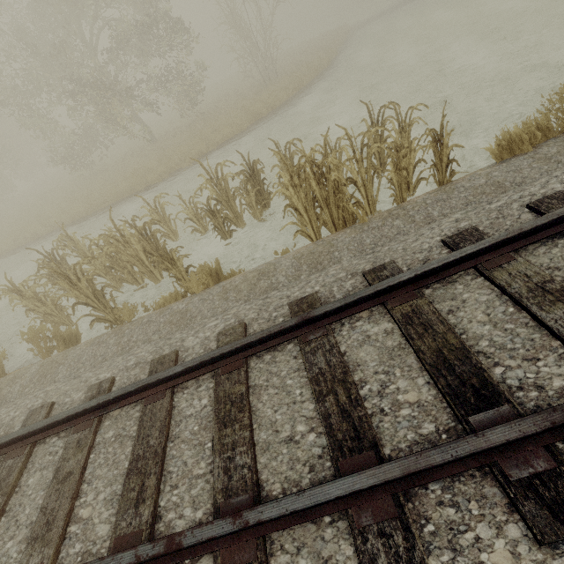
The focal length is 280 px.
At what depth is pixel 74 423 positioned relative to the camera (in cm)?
344

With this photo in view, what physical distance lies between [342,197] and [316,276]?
2.00 meters

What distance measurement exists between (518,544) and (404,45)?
2159cm

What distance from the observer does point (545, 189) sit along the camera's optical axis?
3.33 metres

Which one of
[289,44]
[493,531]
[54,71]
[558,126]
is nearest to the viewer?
[493,531]

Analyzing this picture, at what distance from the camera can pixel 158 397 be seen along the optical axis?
3.25 meters

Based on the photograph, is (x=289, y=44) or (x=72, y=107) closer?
(x=72, y=107)

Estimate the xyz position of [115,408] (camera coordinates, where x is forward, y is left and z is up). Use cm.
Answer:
(336, 199, -151)

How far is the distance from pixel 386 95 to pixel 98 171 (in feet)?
66.7

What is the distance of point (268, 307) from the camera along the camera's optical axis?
12.2 ft

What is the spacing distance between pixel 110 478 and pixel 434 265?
3.90m

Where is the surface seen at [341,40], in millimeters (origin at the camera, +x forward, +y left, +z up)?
(25156, -5306, 21501)

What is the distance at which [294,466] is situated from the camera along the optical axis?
227cm

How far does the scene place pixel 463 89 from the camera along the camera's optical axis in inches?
341

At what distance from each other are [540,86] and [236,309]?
935 centimetres

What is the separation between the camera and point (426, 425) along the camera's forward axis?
2135mm

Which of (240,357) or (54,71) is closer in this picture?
(240,357)

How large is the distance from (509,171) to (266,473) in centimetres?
494

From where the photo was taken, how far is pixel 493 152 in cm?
449

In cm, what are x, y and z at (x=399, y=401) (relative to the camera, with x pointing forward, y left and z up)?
(232, -97, -98)

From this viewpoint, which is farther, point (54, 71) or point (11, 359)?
point (54, 71)

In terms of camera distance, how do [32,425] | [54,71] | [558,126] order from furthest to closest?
[54,71], [558,126], [32,425]

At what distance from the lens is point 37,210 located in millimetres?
19594
